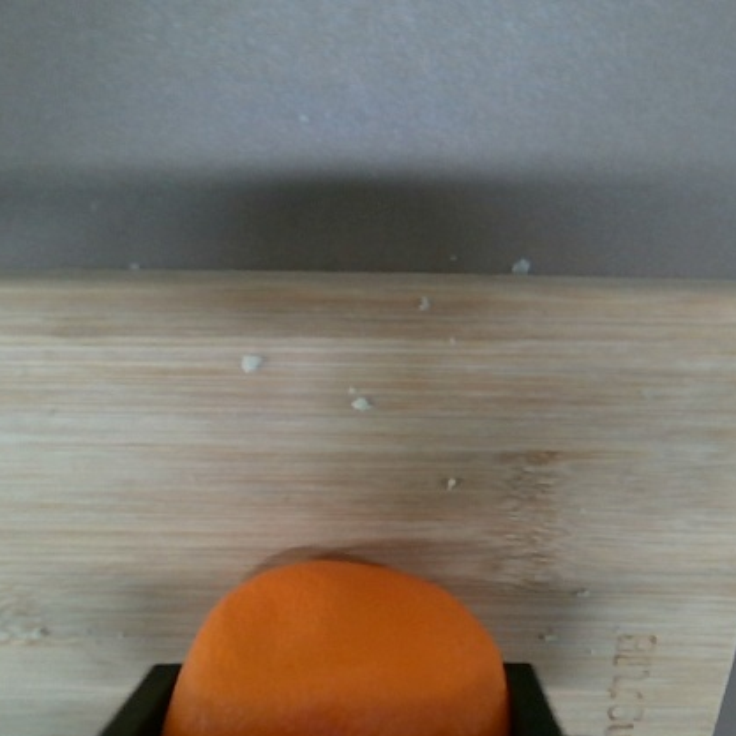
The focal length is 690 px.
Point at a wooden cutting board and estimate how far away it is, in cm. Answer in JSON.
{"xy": [55, 463], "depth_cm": 15.0}
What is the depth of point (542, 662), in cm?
17.1
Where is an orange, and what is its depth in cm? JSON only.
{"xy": [337, 719], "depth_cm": 12.0}
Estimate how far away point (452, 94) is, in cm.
13.4
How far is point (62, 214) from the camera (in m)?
0.143
